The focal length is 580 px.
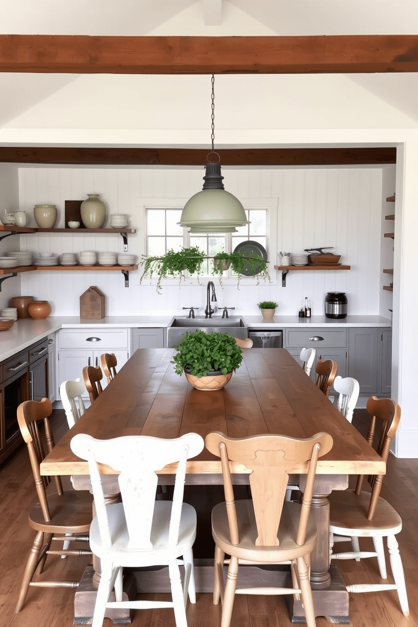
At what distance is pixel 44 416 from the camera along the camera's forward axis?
2682 millimetres

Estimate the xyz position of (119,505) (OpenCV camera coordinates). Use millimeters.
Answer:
(-391, 841, 2541)

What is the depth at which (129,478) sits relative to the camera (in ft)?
6.85

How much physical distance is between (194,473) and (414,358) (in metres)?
2.99

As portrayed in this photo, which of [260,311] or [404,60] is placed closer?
[404,60]

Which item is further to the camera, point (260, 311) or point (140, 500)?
point (260, 311)

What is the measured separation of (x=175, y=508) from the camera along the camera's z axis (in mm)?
2154

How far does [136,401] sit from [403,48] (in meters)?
2.21

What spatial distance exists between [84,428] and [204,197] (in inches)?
52.4

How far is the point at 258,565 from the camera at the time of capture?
2.59 meters

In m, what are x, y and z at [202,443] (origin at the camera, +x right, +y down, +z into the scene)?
(-0.02, 0.47, 2.09)

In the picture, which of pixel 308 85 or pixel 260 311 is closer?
pixel 308 85

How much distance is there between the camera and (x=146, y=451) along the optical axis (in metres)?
2.05

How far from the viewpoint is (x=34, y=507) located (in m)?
2.62

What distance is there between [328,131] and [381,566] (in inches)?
124

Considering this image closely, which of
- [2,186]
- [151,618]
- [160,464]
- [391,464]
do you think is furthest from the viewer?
[2,186]

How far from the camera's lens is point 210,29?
15.1 ft

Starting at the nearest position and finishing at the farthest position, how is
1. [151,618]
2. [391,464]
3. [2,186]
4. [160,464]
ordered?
[160,464]
[151,618]
[391,464]
[2,186]

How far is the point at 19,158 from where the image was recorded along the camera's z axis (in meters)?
5.32

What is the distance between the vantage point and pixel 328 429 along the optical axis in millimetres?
2477

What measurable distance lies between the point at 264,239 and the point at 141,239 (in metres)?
1.33

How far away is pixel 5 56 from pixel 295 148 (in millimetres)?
3055

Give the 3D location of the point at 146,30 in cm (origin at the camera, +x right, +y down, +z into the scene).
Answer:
(-50, -226, 464)
